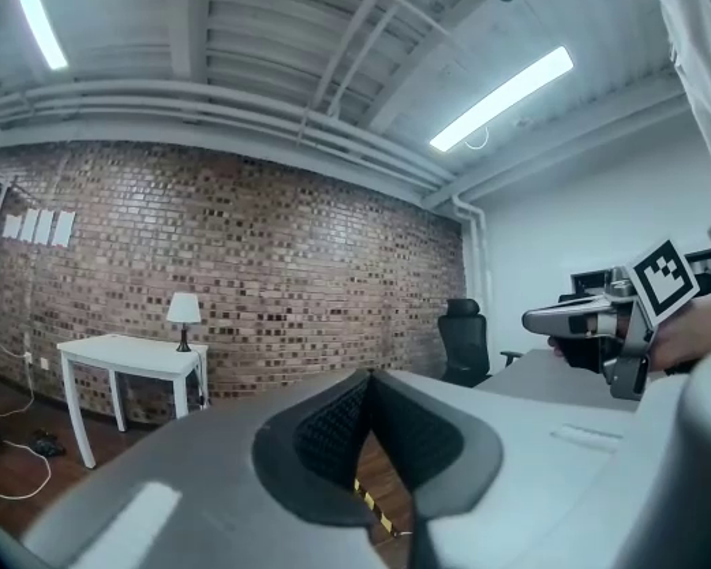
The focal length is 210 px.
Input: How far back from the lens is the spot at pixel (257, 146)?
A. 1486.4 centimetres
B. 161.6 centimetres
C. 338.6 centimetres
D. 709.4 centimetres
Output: B. 161.6 centimetres
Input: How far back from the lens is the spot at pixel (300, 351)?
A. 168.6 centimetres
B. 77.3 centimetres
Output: A. 168.6 centimetres
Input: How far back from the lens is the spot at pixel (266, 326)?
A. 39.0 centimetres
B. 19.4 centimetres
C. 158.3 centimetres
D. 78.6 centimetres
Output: C. 158.3 centimetres
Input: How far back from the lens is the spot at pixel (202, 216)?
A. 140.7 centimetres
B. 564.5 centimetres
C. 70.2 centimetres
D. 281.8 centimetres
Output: A. 140.7 centimetres
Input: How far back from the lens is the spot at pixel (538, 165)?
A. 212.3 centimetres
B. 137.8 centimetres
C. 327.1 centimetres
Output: B. 137.8 centimetres
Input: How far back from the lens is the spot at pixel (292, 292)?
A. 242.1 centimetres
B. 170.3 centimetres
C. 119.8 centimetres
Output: B. 170.3 centimetres
